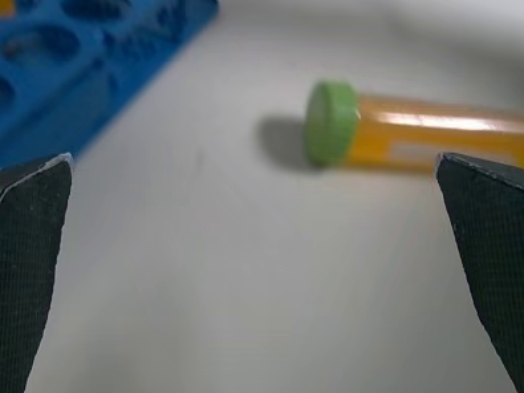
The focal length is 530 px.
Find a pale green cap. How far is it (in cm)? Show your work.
Pixel: (332, 118)
Endpoints: (326, 164), (336, 81)
Size in pixels = √((336 - 326)² + (164 - 81)²) = 84 px
Physical size ≈ 3.4 cm
Depth = focal length · physical size / size in pixels = 530 · 3.4 / 84 = 21.5 cm
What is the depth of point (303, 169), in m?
0.218
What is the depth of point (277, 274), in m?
0.178
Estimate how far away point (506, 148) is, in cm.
21.7
